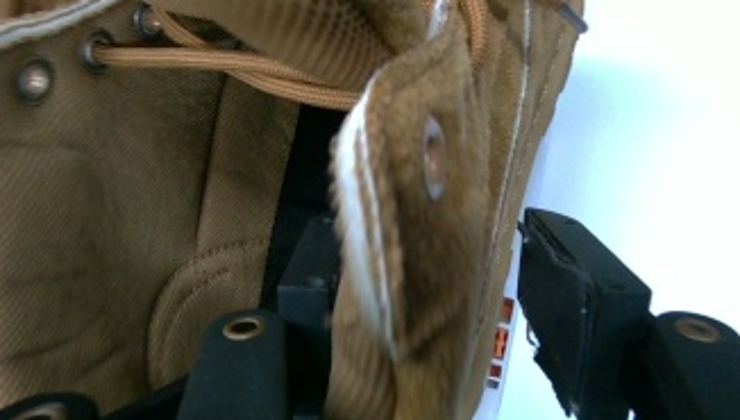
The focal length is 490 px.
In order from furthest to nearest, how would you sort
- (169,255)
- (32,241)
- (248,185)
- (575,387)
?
(248,185), (169,255), (32,241), (575,387)

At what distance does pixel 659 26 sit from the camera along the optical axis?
12.85 inches

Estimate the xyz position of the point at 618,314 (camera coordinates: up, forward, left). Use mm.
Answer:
(-16, 71, -37)

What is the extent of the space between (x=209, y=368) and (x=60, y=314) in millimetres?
59

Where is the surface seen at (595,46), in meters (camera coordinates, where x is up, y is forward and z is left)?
(0.115, 0.338, -0.159)

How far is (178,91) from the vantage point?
0.14 meters

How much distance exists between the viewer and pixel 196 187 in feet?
0.48

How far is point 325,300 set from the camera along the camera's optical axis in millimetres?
76

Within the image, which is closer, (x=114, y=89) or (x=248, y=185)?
(x=114, y=89)

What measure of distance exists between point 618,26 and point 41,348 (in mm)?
369

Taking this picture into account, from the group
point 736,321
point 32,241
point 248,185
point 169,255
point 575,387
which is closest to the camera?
point 575,387

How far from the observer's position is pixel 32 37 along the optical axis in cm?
9.8

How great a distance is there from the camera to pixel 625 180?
0.33 meters

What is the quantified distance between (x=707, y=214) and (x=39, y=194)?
36.2cm

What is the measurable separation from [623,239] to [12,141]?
33.9 cm

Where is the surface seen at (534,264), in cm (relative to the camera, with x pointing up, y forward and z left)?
(-1.0, 9.2, -3.1)

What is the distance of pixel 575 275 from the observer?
0.08 meters

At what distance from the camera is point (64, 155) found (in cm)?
10.6

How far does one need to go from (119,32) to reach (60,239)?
0.05 m

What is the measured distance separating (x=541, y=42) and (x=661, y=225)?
0.24m

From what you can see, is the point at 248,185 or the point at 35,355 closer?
the point at 35,355

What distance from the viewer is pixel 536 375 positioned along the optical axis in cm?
34.6

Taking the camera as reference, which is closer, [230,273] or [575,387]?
[575,387]
